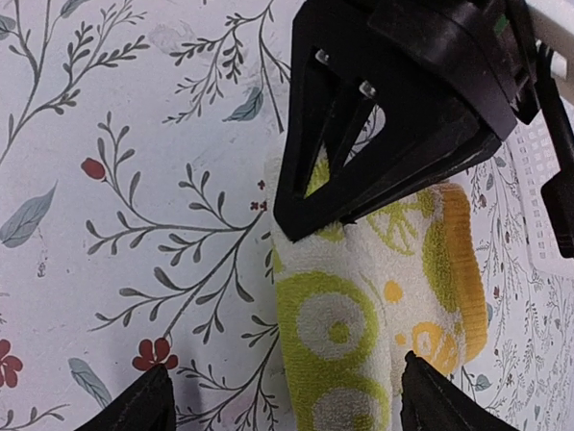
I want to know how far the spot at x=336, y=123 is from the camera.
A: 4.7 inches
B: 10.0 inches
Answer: A
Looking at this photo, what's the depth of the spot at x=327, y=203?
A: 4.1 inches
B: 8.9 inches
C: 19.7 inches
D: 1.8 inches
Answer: A
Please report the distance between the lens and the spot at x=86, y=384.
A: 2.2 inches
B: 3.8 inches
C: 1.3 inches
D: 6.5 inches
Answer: B
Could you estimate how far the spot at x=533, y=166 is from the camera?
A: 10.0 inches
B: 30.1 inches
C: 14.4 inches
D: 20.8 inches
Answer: A
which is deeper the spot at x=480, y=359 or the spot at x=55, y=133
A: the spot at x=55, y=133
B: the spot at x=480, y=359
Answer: B
